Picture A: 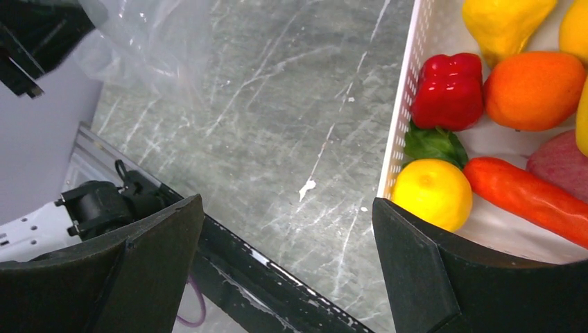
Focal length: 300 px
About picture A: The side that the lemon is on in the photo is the right.
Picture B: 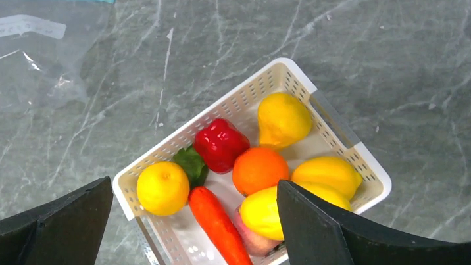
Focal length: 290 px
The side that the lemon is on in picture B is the left.
